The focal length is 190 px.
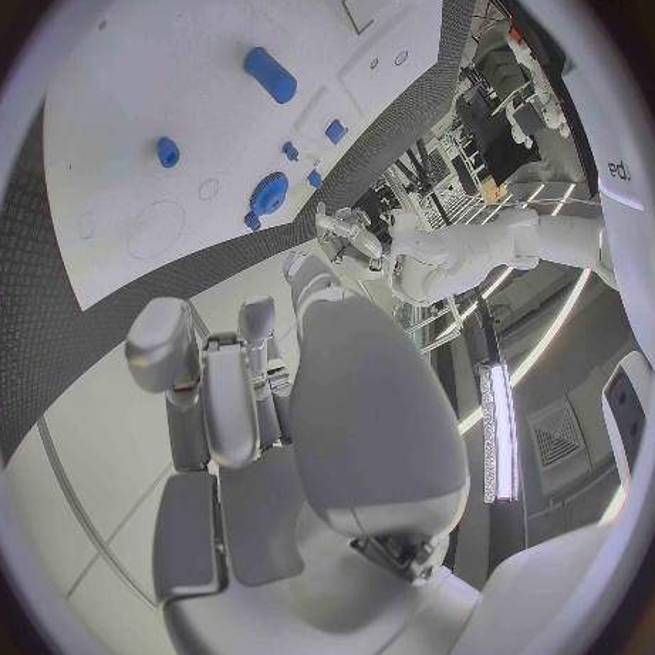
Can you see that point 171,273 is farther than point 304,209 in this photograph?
No

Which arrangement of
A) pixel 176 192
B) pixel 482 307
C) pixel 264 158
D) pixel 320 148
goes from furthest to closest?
pixel 482 307 → pixel 320 148 → pixel 264 158 → pixel 176 192

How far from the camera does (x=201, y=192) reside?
0.150 meters

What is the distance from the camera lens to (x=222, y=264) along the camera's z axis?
1.055ft

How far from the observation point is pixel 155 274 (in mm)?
180

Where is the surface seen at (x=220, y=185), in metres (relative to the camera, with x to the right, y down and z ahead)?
(-0.113, -0.124, 0.165)

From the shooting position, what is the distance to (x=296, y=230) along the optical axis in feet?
1.623

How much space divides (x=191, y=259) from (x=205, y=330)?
0.816m

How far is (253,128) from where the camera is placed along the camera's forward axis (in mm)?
136

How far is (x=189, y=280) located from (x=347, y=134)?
0.318m

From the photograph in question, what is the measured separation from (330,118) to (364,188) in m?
0.473

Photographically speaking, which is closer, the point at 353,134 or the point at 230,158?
the point at 230,158

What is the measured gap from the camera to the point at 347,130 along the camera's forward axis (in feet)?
0.756

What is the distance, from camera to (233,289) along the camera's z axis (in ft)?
3.578

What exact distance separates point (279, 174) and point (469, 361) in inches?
116.32

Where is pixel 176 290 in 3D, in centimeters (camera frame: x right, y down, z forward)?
(-24.1, -4.8, 24.8)

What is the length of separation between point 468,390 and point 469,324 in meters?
0.896

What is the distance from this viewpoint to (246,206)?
236 mm

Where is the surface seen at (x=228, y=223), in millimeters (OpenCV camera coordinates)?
(-139, -118, 233)

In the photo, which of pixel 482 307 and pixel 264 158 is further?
pixel 482 307

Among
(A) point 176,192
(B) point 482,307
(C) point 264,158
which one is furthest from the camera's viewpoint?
(B) point 482,307

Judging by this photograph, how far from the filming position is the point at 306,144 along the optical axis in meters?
0.212

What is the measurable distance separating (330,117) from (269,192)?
113 millimetres
